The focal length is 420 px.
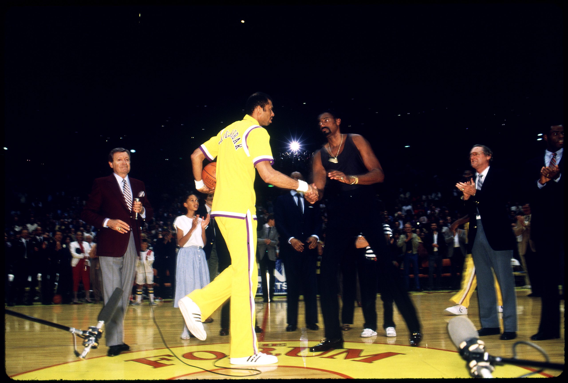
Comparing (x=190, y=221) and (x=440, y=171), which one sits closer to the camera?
(x=190, y=221)

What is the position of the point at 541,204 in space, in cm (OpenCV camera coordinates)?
(221, 11, 358)

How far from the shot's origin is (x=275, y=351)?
11.0 feet

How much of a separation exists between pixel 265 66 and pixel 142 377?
34.3ft

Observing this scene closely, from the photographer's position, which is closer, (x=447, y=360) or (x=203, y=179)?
(x=447, y=360)

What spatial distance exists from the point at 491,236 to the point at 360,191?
1.29 meters

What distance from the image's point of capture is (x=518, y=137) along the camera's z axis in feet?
53.4

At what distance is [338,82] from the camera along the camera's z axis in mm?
12969

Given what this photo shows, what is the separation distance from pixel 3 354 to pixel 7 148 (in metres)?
15.2

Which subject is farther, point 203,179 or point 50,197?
point 50,197

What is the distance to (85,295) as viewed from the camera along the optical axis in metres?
9.07

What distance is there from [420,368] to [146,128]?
1476cm

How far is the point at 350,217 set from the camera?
3.45 meters

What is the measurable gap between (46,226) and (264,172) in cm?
1297

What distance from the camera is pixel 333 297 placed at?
10.9 ft

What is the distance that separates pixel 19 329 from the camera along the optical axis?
202 inches

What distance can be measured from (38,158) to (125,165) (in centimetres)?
1554

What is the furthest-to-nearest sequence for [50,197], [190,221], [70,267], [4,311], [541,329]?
1. [50,197]
2. [70,267]
3. [190,221]
4. [541,329]
5. [4,311]

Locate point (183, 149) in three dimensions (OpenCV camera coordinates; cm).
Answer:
(-438, -183, 1830)

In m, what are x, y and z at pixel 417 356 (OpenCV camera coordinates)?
(0.97, 1.20, 3.04)

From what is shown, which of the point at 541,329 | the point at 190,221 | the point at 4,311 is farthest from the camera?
the point at 190,221

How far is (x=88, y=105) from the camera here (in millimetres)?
12570

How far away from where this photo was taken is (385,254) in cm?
342
